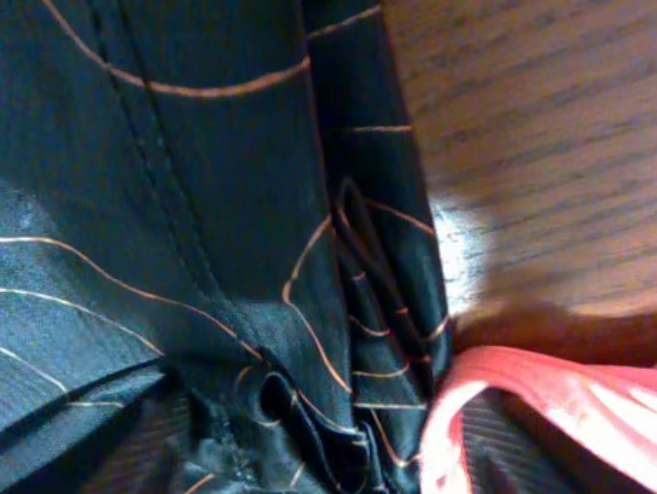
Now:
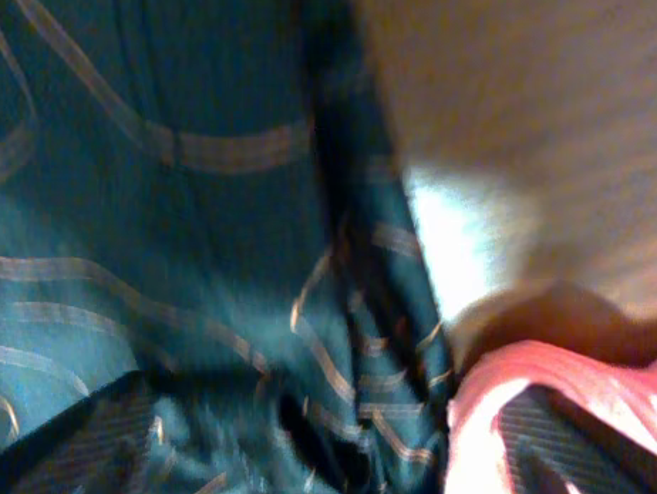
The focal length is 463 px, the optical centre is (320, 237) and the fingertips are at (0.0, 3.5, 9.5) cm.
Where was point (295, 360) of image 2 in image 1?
[284, 349]
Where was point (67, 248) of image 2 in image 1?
[31, 222]
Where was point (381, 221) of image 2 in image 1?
[391, 195]
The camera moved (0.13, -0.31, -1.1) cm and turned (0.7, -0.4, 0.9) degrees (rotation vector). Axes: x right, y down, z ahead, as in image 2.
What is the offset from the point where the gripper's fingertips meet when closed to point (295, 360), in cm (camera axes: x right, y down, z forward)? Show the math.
Same point in image 1: (284, 349)
Lens distortion: small
With the camera's turn undone = (284, 349) rotated by (-0.7, 0.4, -0.9) degrees = (289, 355)
Shift in x = 289 - 295 = -6 px, too small to triangulate
Depth ≈ 8.8 cm
Right of the camera = (x - centre x) · depth / focal length = (295 - 320) · 8.8 / 463 = -0.5 cm
Down from the camera = (y - centre y) · depth / focal length = (360 - 237) · 8.8 / 463 = 2.3 cm
Offset = (right, down, depth) - fingertips = (-0.5, 2.3, 8.8) - (0.0, 3.5, 9.5) = (-0.5, -1.2, -0.7) cm
Between the fingers? maybe
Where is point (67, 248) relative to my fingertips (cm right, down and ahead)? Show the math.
Same point in image 1: (31, 222)
Lens distortion: small
With the camera's turn undone = (31, 222) rotated by (-0.7, 0.4, -0.9) degrees = (35, 232)
Shift in x = 35 - 67 = -32 px
Pixels from centre = 35 - 320 = -285 px
Depth = (focal length · move right - pixels from centre · move ahead) / shift = (463 · 0.13 - (-285) · (-1.1)) / (-32) = (60.19 - 313.5) / (-32) = -253.31 / (-32) = 7.9 cm
Right of the camera = (x - centre x) · depth / focal length = (67 - 320) · 7.9 / 463 = -4.3 cm
Down from the camera = (y - centre y) · depth / focal length = (248 - 237) · 7.9 / 463 = 0.2 cm
Offset = (right, down, depth) - fingertips = (-4.3, 0.2, 7.9) - (0.0, 3.5, 9.5) = (-4.3, -3.3, -1.6) cm
Between the fingers? no
